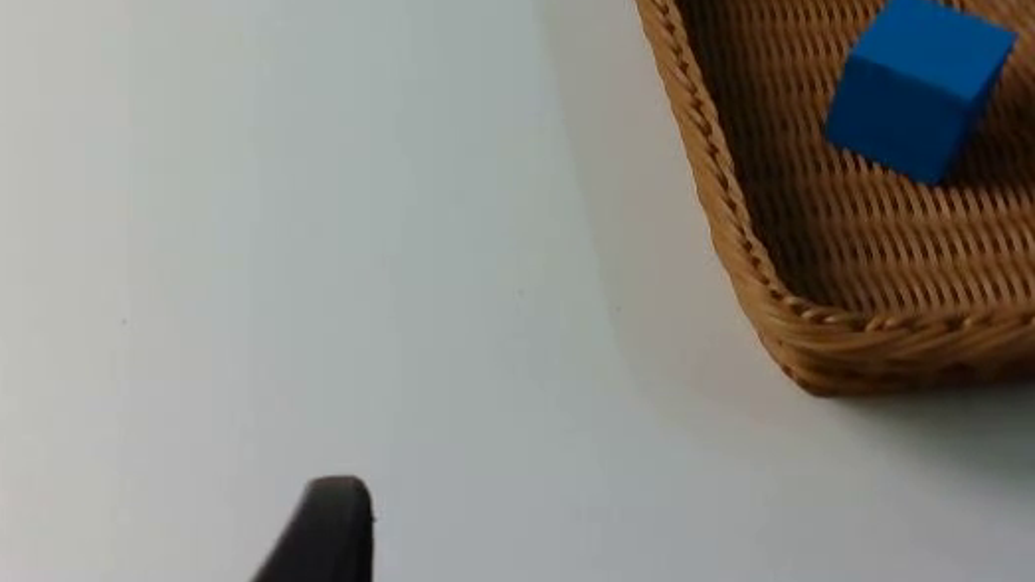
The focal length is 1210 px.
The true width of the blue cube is 5.7 centimeters.
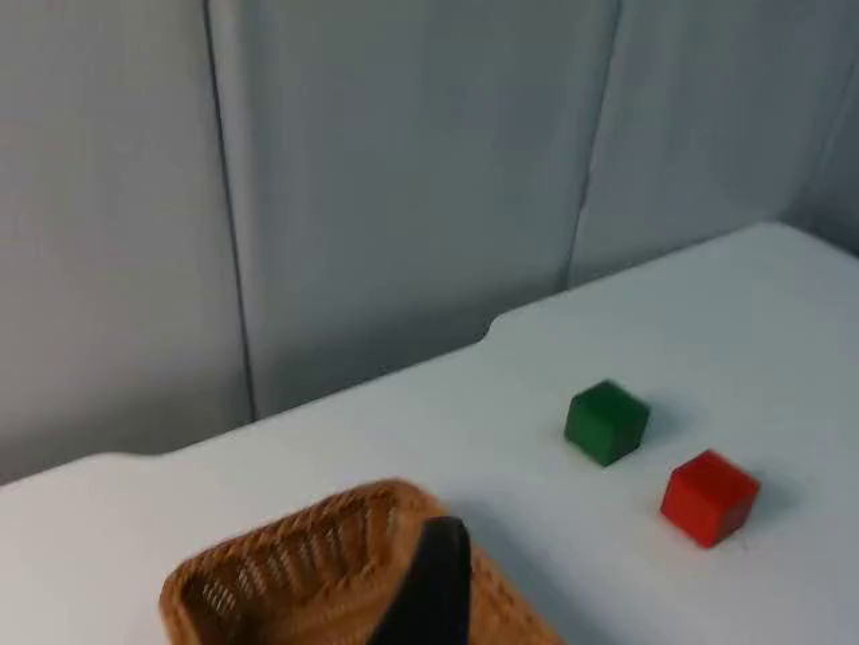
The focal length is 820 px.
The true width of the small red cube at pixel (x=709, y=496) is 6.9 centimeters.
